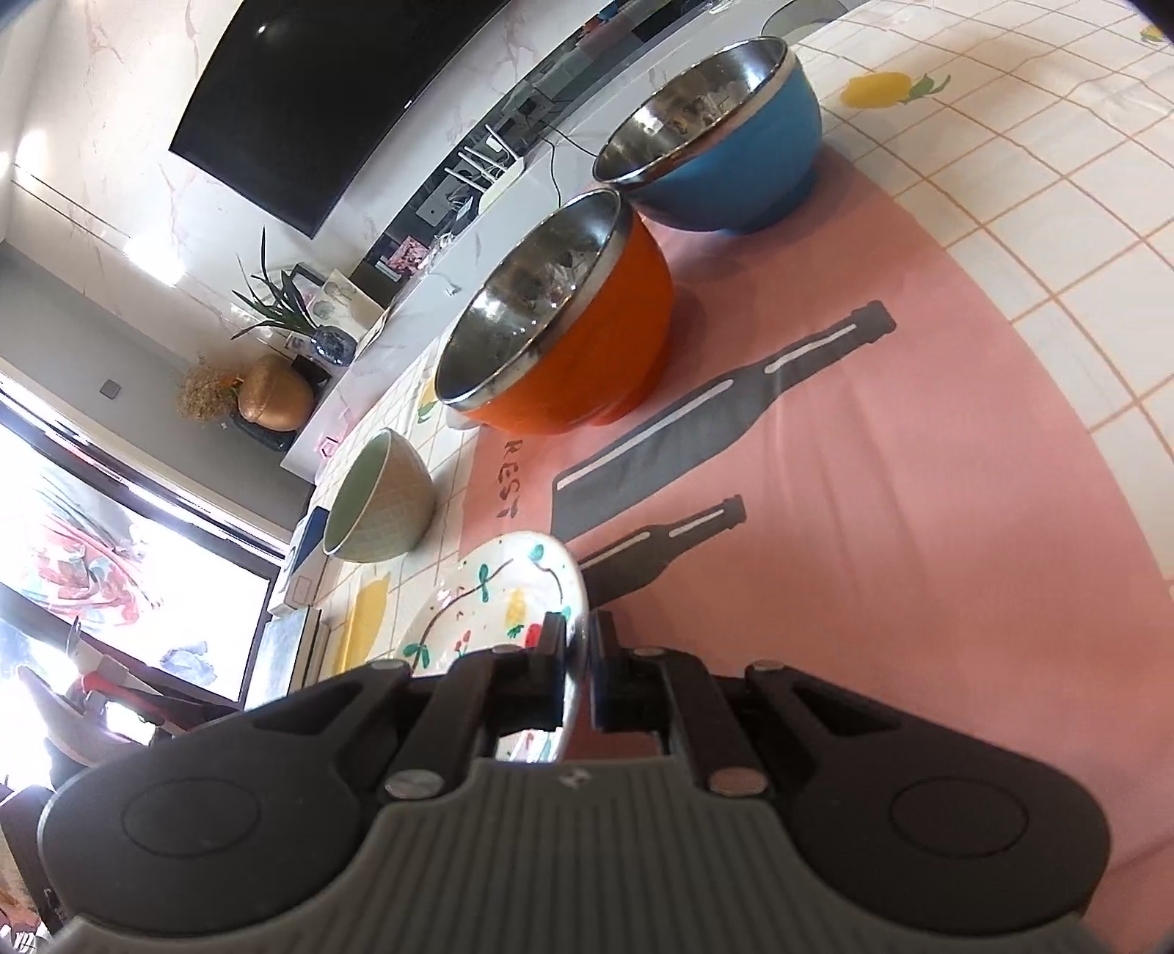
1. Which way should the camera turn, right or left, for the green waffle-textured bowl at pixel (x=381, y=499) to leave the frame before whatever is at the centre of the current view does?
right
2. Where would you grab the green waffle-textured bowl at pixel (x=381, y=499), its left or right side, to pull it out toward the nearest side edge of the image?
left
